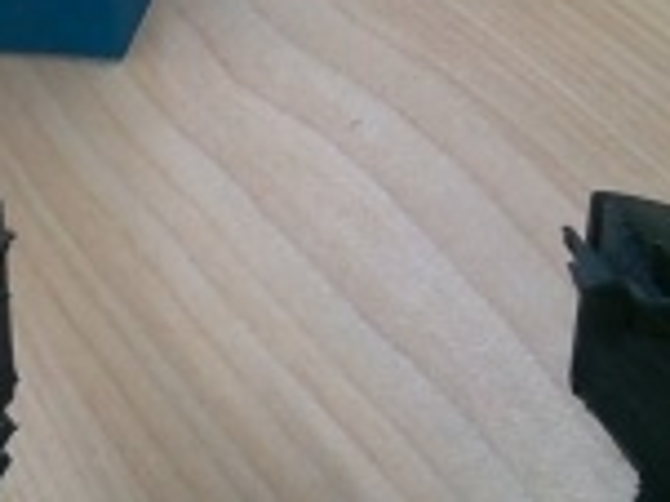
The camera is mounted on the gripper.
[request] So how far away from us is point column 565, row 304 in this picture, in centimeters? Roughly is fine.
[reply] Maybe 16 cm.
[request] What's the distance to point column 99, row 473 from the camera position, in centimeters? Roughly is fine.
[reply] I'd say 14 cm.
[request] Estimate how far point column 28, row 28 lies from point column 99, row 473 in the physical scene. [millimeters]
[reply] Roughly 84 mm in a straight line.
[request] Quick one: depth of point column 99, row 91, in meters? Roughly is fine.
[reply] I'd estimate 0.18 m.
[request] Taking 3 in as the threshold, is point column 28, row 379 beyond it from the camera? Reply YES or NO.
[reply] YES
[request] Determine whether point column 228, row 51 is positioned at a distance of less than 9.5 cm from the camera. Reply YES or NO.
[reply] NO
